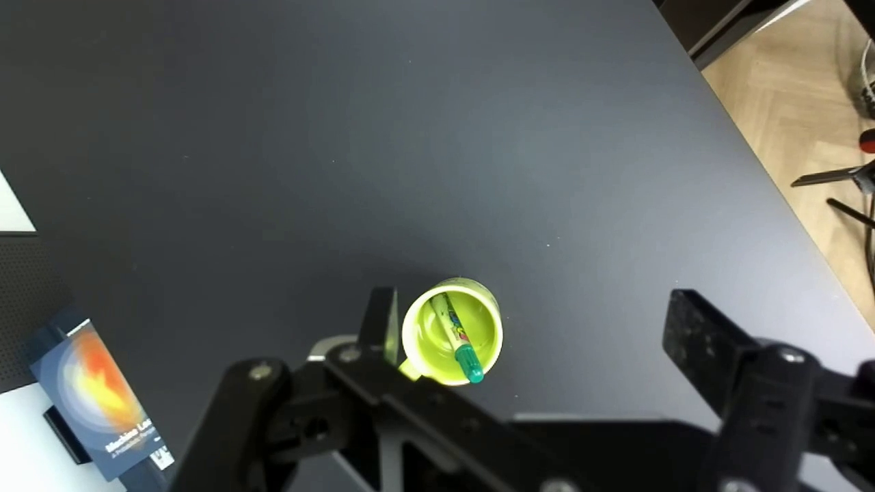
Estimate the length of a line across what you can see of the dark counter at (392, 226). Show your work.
Real size: about 81.9 cm
Opposite edges: (36, 226), (800, 226)
Size in pixels = 800 - 36 = 764 px
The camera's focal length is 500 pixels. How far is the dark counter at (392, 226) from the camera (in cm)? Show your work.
Depth = focal length * real size / size in pixels = 500 * 81.9 / 764 = 53.6 cm
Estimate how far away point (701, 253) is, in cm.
49.7
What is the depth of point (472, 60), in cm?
51.5
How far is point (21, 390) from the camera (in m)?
0.866
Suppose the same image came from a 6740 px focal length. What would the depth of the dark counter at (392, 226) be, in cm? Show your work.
Depth = focal length * real size / size in pixels = 6740 * 81.9 / 764 = 722.5 cm
